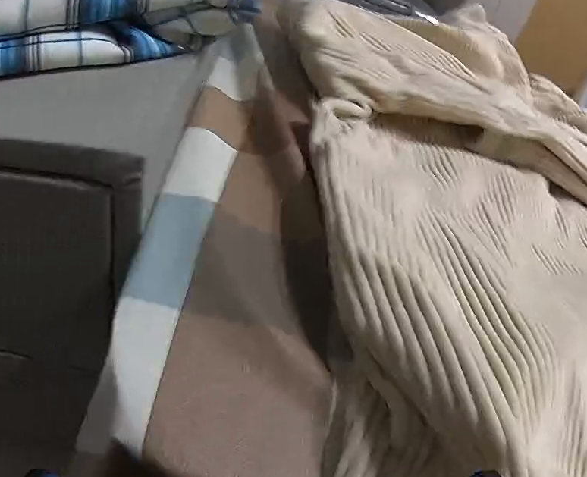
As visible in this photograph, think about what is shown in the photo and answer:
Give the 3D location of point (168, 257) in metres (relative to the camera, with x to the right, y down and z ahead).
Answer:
(-0.046, 0.006, 0.169)

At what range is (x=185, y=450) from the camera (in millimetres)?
122

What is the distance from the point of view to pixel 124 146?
0.509 feet

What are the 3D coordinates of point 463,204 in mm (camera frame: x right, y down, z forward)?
(91, -21, 244)

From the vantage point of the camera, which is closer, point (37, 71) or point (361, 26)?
point (37, 71)

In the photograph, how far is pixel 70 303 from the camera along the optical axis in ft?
0.67

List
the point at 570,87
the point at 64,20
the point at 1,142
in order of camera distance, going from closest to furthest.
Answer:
the point at 1,142 → the point at 64,20 → the point at 570,87

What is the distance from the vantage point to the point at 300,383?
148 mm

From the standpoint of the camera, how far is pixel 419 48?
1.160 ft

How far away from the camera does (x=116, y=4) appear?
0.18m

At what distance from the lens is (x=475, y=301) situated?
0.17 meters

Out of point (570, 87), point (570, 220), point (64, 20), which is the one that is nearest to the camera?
point (64, 20)

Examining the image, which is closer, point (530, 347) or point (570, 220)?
point (530, 347)

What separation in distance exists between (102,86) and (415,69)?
0.709ft

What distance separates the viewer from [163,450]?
120 millimetres

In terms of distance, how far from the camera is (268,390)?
0.14 meters

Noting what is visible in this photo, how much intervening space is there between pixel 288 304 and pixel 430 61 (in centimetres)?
25.6

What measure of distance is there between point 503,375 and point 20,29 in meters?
0.23

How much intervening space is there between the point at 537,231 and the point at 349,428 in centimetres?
18.8

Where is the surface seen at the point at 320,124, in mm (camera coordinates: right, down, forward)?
(14, -61, 245)

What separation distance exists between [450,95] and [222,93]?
147mm

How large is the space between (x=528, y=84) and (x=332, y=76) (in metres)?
0.28

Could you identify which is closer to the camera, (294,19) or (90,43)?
(90,43)
